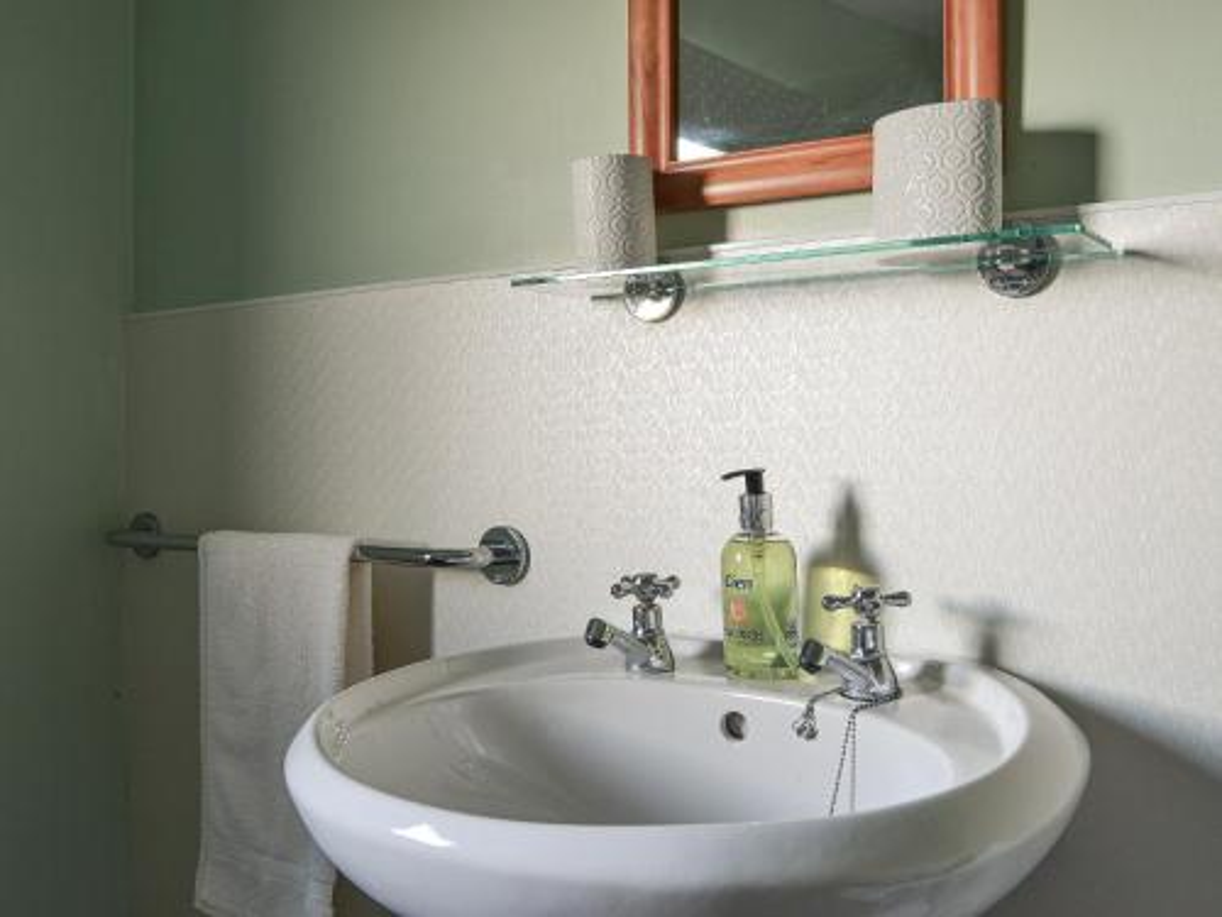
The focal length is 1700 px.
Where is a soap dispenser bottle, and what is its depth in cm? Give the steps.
Position in the image: (758, 590)
Edges: (751, 468), (763, 678)
Span in pixels = sqrt((763 - 751)**2 + (678 - 468)**2) = 210 px
Actual span ~ 17.9 cm
Distance = focal length * actual span / span in pixels = 1700 * 17.9 / 210 = 144.9 cm
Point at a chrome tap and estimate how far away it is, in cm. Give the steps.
Position in the image: (863, 646)
Edges: (856, 700), (866, 588)
Span in pixels = sqrt((866 - 856)**2 + (700 - 588)**2) = 112 px
Actual span ~ 9.1 cm
Distance = focal length * actual span / span in pixels = 1700 * 9.1 / 112 = 138.1 cm
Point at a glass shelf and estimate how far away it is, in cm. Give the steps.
Position in the image: (849, 260)
Edges: (512, 284), (1118, 250)
Span in pixels = sqrt((1118 - 512)**2 + (284 - 250)**2) = 607 px
Actual span ~ 50.5 cm
Distance = focal length * actual span / span in pixels = 1700 * 50.5 / 607 = 141.4 cm
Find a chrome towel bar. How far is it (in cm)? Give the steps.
Position in the image: (482, 558)
Edges: (106, 539), (526, 558)
Span in pixels = sqrt((526 - 106)**2 + (558 - 539)**2) = 420 px
Actual span ~ 41.6 cm
Distance = focal length * actual span / span in pixels = 1700 * 41.6 / 420 = 168.4 cm
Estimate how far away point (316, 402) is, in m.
1.836
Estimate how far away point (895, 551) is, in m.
1.468
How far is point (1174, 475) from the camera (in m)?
1.359
